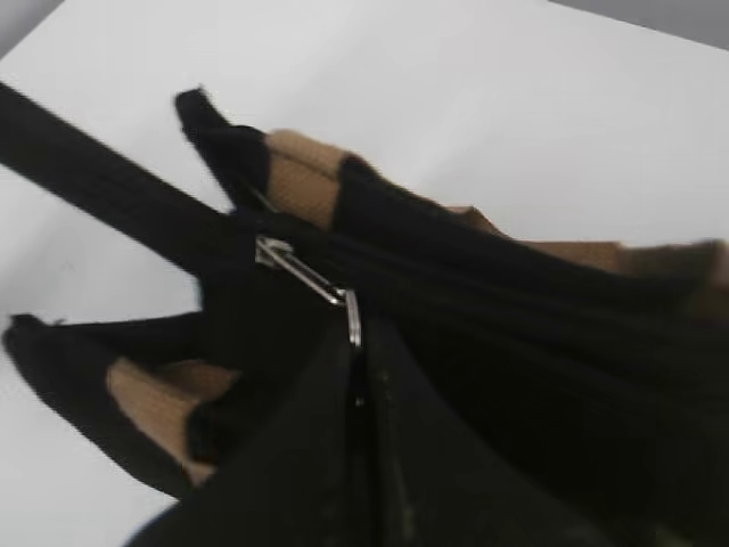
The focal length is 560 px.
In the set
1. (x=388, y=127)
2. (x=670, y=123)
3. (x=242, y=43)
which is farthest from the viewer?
(x=242, y=43)

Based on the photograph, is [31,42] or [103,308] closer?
[103,308]

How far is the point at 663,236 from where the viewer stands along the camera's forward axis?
304mm

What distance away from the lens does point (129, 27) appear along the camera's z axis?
522mm

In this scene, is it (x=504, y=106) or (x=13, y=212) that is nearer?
(x=504, y=106)

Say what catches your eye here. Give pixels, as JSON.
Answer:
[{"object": "zipper", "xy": [309, 279]}]

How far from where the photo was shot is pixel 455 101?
38.7cm

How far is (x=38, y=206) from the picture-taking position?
0.456m

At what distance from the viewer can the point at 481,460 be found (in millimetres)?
71

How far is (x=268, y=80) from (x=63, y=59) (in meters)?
0.229

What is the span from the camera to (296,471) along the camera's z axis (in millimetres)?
69

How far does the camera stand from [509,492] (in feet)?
0.208

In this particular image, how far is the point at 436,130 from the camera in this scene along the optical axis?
380 mm

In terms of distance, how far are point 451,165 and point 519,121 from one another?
0.053 m

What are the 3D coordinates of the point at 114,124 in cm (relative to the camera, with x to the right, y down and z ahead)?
(-21.2, -10.8, 47.4)

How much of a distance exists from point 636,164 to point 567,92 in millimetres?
70

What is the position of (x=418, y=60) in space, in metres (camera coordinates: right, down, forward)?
(0.038, -0.141, 0.413)

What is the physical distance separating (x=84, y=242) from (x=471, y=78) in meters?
0.310
